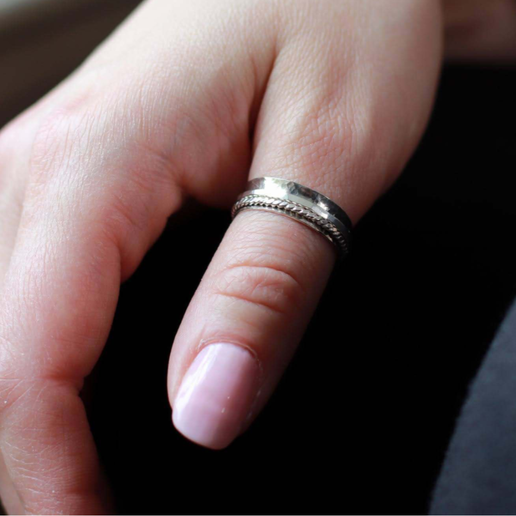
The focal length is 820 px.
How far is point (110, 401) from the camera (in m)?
0.158
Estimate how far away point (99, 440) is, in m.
0.155
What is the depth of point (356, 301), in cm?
16.0
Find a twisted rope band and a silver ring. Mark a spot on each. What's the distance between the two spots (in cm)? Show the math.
Twisted rope band: pixel (295, 214), depth ≈ 14.6 cm
Silver ring: pixel (298, 208), depth ≈ 14.7 cm
Difference in the image plane ≈ 0.1 cm
Depth difference = 14.7 - 14.6 = 0.1 cm
Distance = sqrt(difference in the image plane^2 + depth difference^2) = sqrt(0.1^2 + 0.1^2) = 0.1 cm
